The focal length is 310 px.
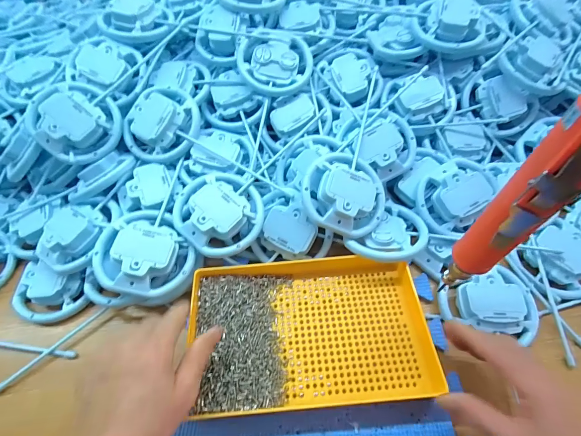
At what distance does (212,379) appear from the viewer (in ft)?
0.98

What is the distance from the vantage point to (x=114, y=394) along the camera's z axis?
22.2cm

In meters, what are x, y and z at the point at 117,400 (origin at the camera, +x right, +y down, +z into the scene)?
(-0.124, 0.131, 0.221)

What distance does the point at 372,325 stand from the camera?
340 millimetres

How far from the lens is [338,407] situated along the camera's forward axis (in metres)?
0.30

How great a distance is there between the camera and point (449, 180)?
37.7 cm

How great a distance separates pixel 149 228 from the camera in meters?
0.35

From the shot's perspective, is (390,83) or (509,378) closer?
(509,378)

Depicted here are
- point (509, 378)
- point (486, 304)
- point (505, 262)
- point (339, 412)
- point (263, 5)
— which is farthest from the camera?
point (263, 5)

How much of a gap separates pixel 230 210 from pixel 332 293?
153mm

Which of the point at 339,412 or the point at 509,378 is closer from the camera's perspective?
the point at 509,378

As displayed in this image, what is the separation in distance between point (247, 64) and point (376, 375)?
0.42m

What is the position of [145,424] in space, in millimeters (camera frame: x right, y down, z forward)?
(-103, 148, 221)

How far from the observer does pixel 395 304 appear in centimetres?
35.2

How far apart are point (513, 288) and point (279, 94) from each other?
1.245 ft

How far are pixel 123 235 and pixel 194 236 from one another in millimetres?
73

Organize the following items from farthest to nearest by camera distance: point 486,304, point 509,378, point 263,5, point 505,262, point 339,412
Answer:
point 263,5 > point 505,262 > point 486,304 > point 339,412 > point 509,378

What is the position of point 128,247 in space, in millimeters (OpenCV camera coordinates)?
(-172, 31, 328)

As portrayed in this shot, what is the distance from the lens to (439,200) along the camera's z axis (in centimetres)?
38.0

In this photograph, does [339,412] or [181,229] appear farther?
[181,229]

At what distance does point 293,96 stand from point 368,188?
0.19 meters

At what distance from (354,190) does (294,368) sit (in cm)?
20.0

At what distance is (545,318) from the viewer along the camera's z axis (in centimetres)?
35.6
